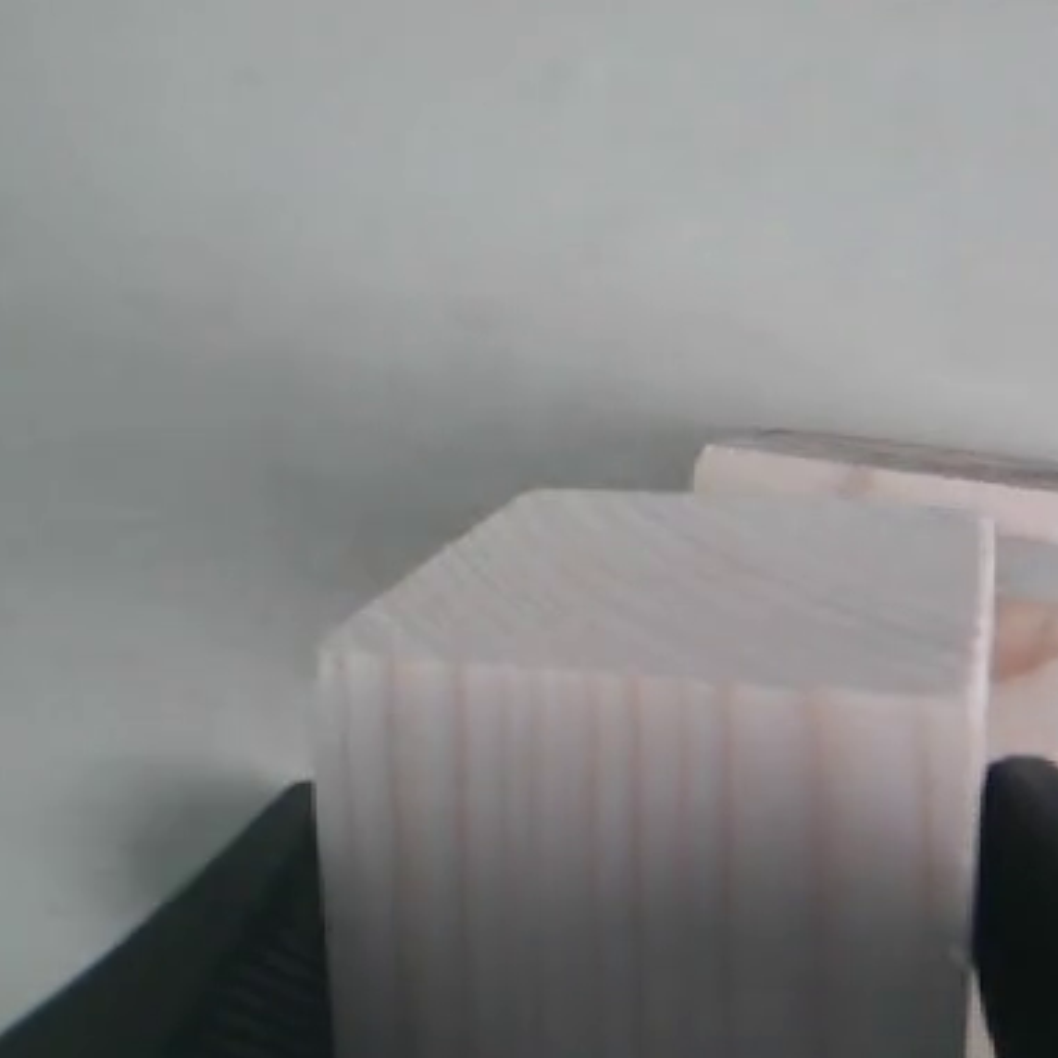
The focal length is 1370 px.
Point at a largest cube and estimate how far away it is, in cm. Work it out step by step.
Pixel: (653, 767)
Opposite edges: (323, 852), (973, 852)
Size in the image = 973 − 323 = 650 px
True size ≈ 4.7 cm
Depth = focal length × true size / size in the image = 1370 × 4.7 / 650 = 9.9 cm
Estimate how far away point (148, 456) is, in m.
0.371
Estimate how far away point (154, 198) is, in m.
0.366
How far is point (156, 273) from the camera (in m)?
0.367
